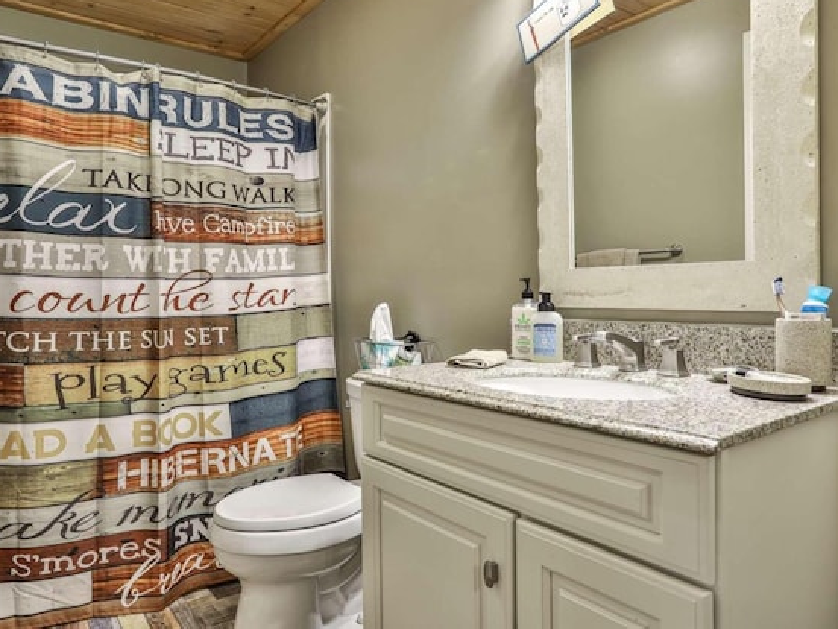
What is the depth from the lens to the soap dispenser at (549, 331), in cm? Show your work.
Edges: (548, 292), (547, 362)
Actual size parallel to the image plane: about 17.5 cm
Apparent size = sqrt((548 - 547)^2 + (362 - 292)^2) = 70 px
Focal length: about 550 px
Distance from the camera = focal length * actual size / apparent size = 550 * 17.5 / 70 = 137.5 cm
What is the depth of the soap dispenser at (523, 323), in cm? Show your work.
Edges: (528, 277), (517, 359)
Actual size parallel to the image plane: about 21.6 cm
Apparent size = sqrt((528 - 517)^2 + (359 - 277)^2) = 83 px
Distance from the camera = focal length * actual size / apparent size = 550 * 21.6 / 83 = 143.1 cm
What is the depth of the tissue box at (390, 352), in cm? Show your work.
Edges: (356, 354), (436, 351)
Actual size parallel to the image plane: about 26.7 cm
Apparent size = sqrt((436 - 356)^2 + (354 - 351)^2) = 80 px
Distance from the camera = focal length * actual size / apparent size = 550 * 26.7 / 80 = 183.6 cm
